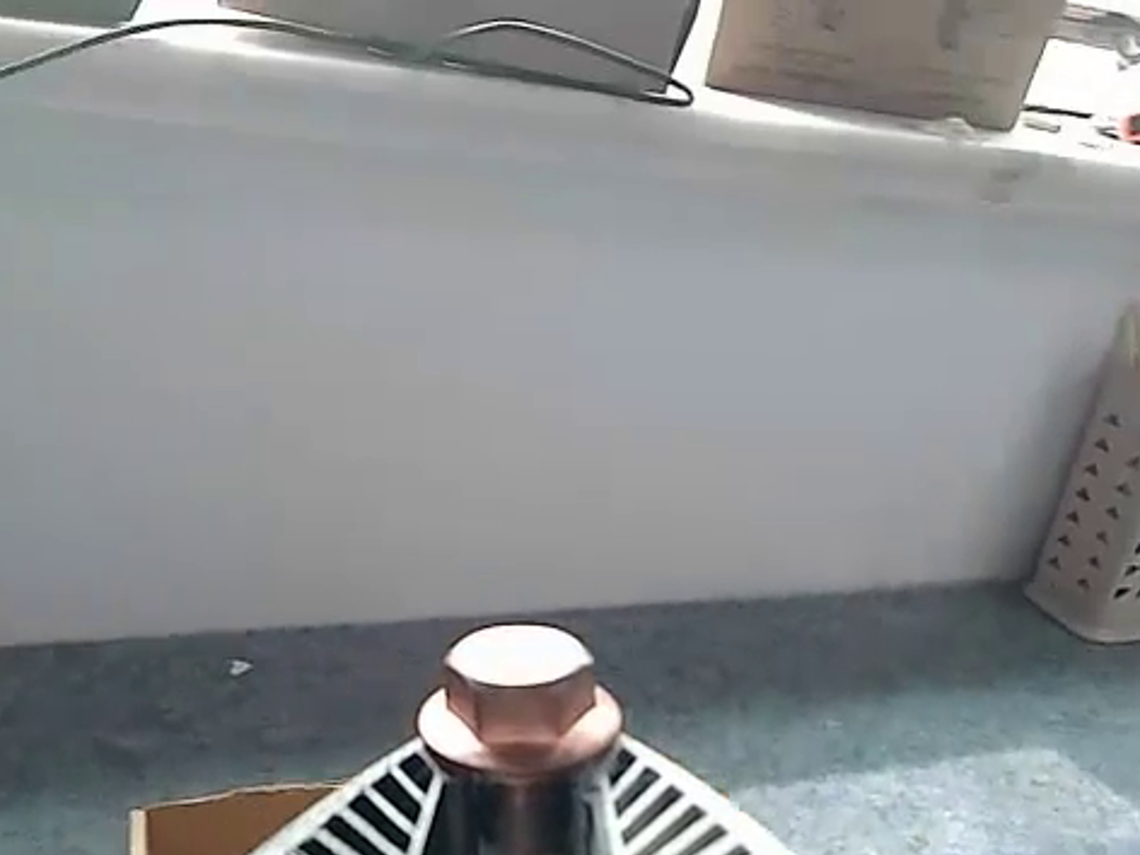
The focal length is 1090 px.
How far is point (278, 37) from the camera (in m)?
0.433
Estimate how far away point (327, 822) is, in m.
0.110
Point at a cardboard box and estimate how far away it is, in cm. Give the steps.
Location: (911, 59)
Endpoints: (708, 65), (1037, 65)
Size in the image = 1037 - 708 = 329 px
Physical size ≈ 16.4 cm
Depth = focal length · physical size / size in the image = 1090 · 16.4 / 329 = 54.3 cm
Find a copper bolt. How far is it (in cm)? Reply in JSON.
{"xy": [520, 718], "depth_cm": 11.6}
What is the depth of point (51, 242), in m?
0.428
